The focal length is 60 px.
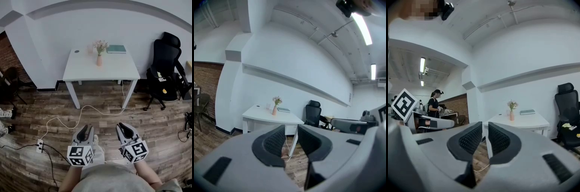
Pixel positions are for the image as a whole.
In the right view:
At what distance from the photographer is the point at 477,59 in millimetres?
1548

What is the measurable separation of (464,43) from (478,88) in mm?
1681

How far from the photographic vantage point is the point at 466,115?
200.3cm

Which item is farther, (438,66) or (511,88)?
(438,66)

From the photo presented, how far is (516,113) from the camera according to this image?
0.98 meters

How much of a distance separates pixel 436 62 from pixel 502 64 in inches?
135.43

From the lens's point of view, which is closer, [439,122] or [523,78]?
[439,122]

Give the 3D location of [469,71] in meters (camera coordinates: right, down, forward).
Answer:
(-0.410, -0.666, 1.459)

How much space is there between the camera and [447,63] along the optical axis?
2.49 meters

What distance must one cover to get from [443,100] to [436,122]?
4126 mm

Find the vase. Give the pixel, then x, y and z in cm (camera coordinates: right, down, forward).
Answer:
[512, 116], at (39.2, 27.7, 70.5)

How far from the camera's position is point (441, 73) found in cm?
289.2

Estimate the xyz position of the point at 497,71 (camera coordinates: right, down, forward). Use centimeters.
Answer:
(29.2, -53.1, 116.2)

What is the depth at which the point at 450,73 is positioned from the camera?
288.9 centimetres

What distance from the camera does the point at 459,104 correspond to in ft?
7.60

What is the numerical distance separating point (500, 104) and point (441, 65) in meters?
3.67

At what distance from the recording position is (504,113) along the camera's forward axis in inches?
45.62

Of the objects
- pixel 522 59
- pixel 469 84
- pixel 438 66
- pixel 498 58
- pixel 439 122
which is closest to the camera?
pixel 439 122
